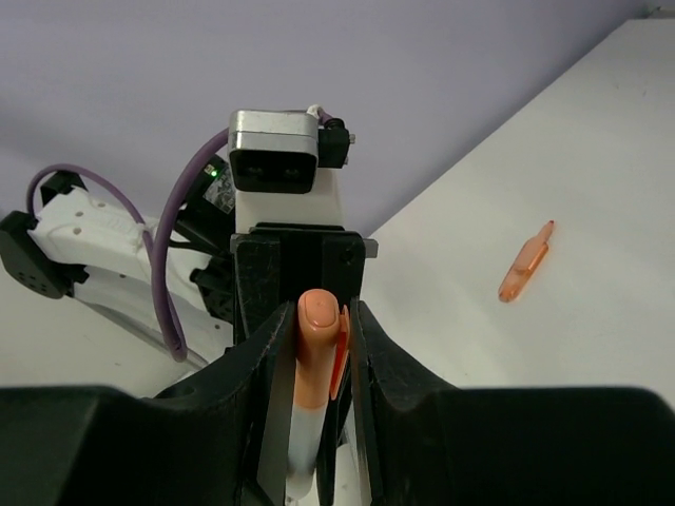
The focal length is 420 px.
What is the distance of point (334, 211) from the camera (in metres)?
0.24

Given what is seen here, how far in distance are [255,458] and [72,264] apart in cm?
43.5

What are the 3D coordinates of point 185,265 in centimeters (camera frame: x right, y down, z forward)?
(-13.4, 0.8, 35.9)

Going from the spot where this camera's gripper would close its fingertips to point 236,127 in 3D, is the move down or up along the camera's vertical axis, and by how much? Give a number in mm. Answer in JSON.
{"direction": "up", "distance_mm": 82}

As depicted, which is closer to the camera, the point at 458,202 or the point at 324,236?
the point at 324,236

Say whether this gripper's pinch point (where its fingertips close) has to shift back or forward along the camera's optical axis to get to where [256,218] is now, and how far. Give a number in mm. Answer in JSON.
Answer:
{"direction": "forward", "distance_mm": 86}

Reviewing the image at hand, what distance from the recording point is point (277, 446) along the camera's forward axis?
102 mm

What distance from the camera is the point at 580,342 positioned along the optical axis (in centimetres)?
38.5

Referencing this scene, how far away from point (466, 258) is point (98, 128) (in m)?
0.59

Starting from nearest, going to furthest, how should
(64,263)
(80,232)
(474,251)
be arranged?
(80,232)
(64,263)
(474,251)

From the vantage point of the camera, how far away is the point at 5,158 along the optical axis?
0.64 m

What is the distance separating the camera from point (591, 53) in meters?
0.68

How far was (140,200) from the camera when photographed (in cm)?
70.0

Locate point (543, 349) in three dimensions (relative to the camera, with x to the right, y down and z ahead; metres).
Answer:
(0.200, 0.092, 0.406)

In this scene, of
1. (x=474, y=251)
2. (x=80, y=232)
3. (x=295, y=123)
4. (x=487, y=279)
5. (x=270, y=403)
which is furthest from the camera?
(x=474, y=251)

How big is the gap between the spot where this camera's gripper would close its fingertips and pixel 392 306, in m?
0.46

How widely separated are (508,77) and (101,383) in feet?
3.20

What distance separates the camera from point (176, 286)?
385 mm

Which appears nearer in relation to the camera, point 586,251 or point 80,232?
point 80,232

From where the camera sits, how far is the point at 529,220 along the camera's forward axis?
0.53 meters

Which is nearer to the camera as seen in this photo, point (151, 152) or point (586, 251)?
point (586, 251)

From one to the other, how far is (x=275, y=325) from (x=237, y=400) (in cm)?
5.0

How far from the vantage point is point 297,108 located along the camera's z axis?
0.68 meters

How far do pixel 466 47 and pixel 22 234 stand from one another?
2.161ft

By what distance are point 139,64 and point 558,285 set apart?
0.64 m

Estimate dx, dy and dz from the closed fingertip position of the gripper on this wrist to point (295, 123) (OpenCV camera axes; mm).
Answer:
(-16, -84, 54)

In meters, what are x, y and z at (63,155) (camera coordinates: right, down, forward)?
(-0.436, -0.159, 0.651)
